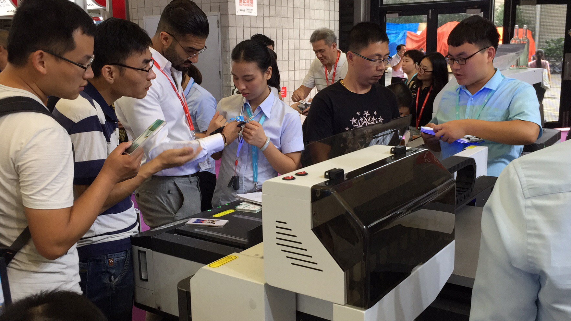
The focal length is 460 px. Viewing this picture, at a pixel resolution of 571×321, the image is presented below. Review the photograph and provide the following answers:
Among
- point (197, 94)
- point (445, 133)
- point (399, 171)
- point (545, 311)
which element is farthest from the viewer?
point (197, 94)

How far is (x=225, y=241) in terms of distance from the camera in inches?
55.2

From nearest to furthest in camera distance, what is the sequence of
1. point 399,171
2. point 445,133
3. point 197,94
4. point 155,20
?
point 399,171, point 445,133, point 197,94, point 155,20

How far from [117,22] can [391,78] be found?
7184 mm

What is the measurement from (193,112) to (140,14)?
4.50m

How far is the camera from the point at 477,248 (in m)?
1.39

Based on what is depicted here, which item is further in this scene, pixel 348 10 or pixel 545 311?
pixel 348 10

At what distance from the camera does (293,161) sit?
2.15 meters

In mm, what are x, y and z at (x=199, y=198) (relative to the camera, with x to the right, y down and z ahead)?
(-405, 178, 2179)

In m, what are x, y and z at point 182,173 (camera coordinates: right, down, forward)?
(-0.47, 0.06, 2.09)

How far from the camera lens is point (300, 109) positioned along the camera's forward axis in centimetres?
389

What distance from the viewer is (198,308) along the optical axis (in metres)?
1.19

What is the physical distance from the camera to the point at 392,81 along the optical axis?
7.61 m

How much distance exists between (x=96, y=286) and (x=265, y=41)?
2.47m

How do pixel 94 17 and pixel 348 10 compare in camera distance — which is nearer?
pixel 94 17

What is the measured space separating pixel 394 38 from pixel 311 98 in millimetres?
2363

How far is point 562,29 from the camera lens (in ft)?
27.1

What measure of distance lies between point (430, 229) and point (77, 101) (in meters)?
1.09

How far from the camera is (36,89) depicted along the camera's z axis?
4.07 feet

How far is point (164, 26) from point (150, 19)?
4.65 meters

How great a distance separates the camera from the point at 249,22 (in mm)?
6409

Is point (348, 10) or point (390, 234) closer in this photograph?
point (390, 234)

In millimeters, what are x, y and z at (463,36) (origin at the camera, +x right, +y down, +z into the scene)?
(837, -585, 2192)
